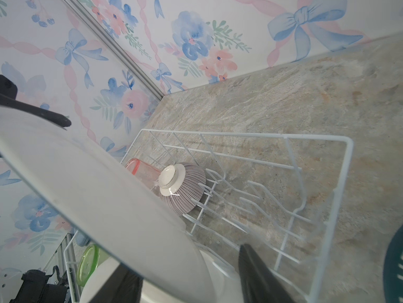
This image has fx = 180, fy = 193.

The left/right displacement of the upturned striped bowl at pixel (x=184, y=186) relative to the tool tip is 0.011 metres to the left.
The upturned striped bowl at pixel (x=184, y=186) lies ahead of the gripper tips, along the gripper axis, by 0.211 metres.
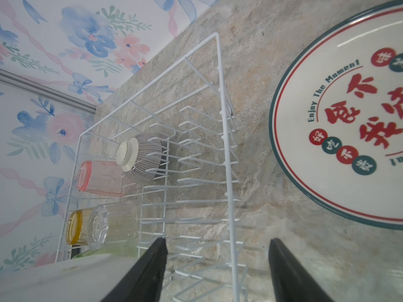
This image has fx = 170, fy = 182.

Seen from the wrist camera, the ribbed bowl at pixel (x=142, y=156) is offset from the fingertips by 0.146 metres to the left.
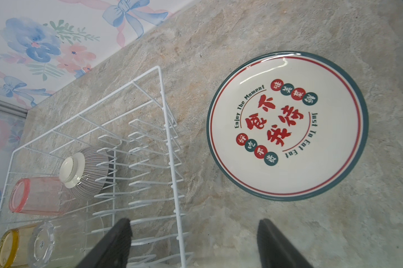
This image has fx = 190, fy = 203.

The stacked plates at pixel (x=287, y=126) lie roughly 0.225 metres from the fingertips.
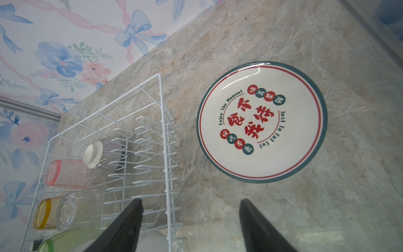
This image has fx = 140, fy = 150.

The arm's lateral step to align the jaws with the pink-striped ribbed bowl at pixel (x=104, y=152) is 0.223 metres to the left.
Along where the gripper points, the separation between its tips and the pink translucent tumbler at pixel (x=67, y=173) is 0.229 metres.
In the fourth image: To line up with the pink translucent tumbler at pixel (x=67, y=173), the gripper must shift left.
